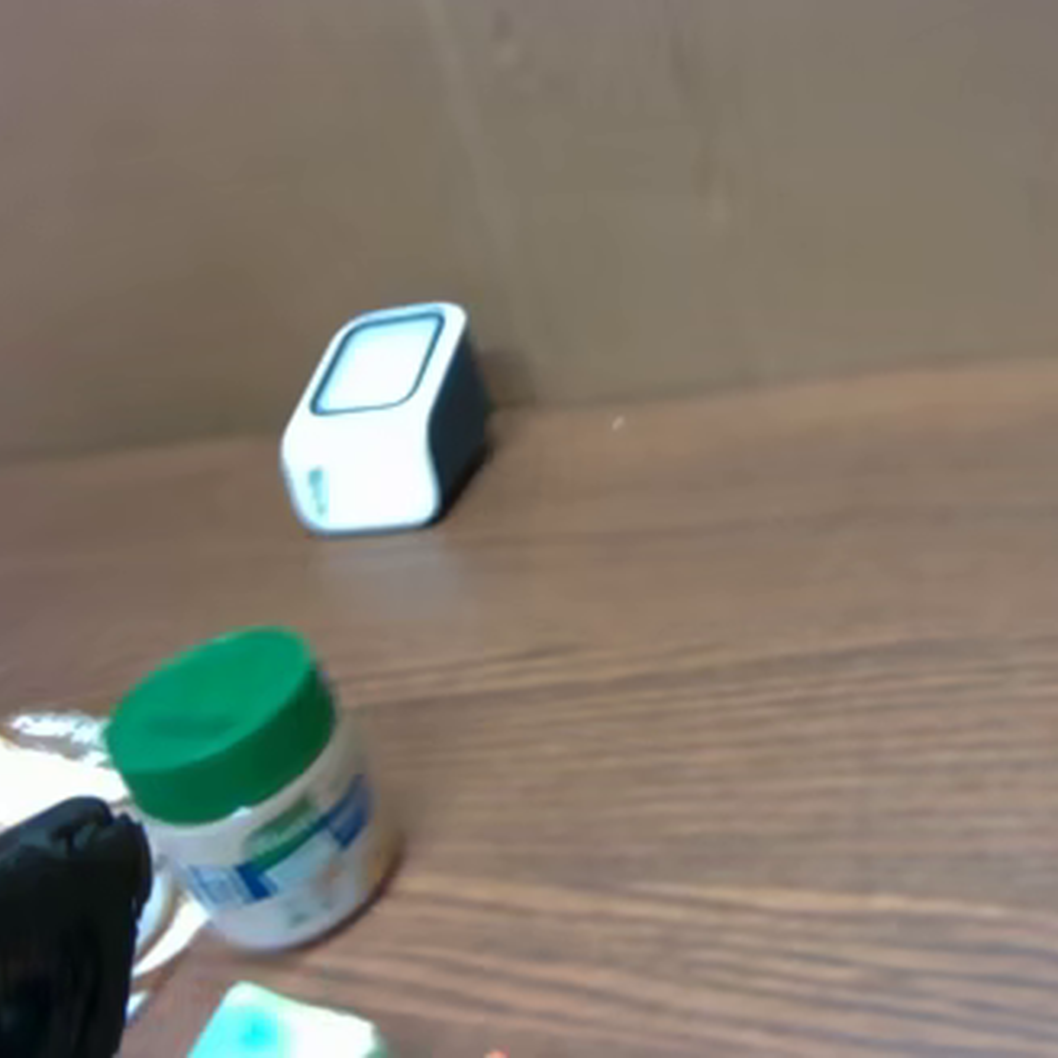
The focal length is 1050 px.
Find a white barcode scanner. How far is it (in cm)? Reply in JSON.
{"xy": [385, 440], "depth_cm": 55.8}
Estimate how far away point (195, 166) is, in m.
0.683
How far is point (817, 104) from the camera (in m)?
0.562
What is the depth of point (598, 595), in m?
0.477
